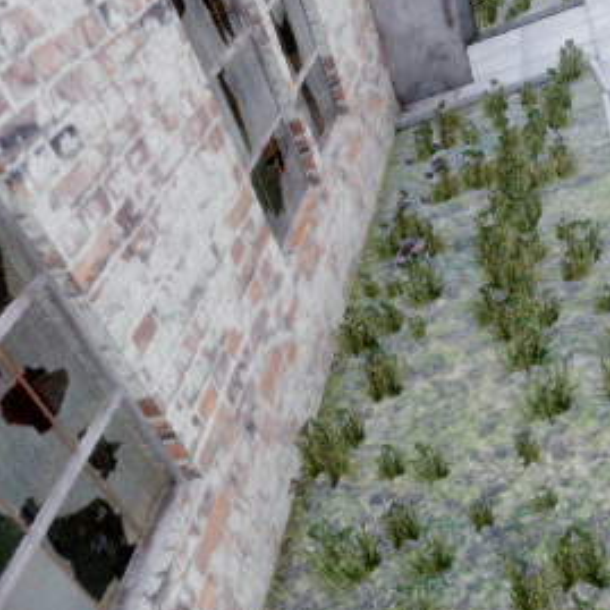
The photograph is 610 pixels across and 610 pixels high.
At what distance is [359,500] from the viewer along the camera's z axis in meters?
5.45

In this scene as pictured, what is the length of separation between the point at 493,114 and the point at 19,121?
26.1ft

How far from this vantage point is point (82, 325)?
4.03m

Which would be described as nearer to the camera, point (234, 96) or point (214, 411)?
point (214, 411)

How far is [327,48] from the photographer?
9396 millimetres

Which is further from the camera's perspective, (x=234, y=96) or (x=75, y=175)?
(x=234, y=96)

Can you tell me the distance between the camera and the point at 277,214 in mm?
8747

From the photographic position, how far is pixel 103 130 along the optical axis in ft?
14.7

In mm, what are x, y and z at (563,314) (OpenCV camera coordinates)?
(2249, 144, 6522)

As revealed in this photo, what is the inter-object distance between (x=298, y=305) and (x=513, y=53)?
8043 millimetres

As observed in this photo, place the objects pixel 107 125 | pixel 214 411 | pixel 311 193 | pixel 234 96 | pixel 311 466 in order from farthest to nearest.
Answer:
pixel 234 96 → pixel 311 193 → pixel 311 466 → pixel 214 411 → pixel 107 125

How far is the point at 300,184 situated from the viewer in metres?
8.17

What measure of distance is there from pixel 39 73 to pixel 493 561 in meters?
3.86

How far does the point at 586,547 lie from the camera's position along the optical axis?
14.3 feet

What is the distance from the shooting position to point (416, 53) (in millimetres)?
12100

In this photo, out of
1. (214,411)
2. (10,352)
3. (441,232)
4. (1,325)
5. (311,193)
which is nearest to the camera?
(1,325)

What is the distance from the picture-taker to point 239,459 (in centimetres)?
505

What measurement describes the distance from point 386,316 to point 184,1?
2420 centimetres

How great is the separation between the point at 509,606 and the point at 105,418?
2.67m

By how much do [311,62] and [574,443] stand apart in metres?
5.62

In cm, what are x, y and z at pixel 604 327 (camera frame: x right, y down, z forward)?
(247, 25, 616)

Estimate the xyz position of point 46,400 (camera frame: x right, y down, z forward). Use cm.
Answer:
(-294, 112, 812)
